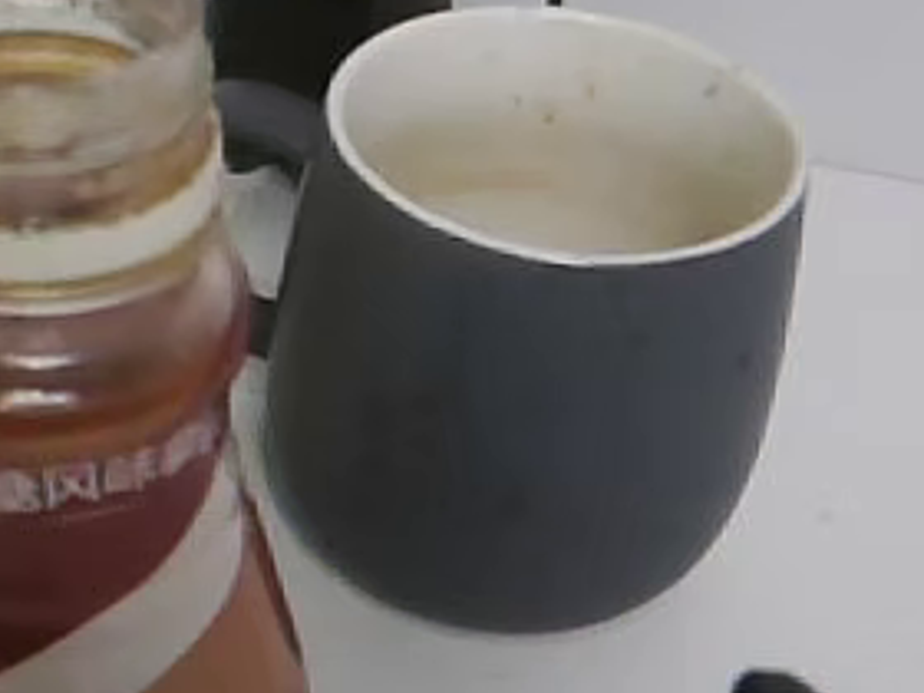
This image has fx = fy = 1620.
If the camera were level and pointing due south, would the coffee bottle at pixel (x=61, y=612) be toward the east or west?
east
Between the dark grey mug and the coffee bottle at pixel (x=61, y=612), which would max() with key set to pixel x return, the coffee bottle at pixel (x=61, y=612) or the dark grey mug?
the dark grey mug
Dragging both straight at the camera, does the coffee bottle at pixel (x=61, y=612) reach it before the dark grey mug?
yes
Printing this photo line by line beginning at the top, would the dark grey mug start printing later than the coffee bottle at pixel (x=61, y=612)?
no
If the image is revealed gradually from the bottom up, which of the dark grey mug or the coffee bottle at pixel (x=61, y=612) appears last?
the dark grey mug
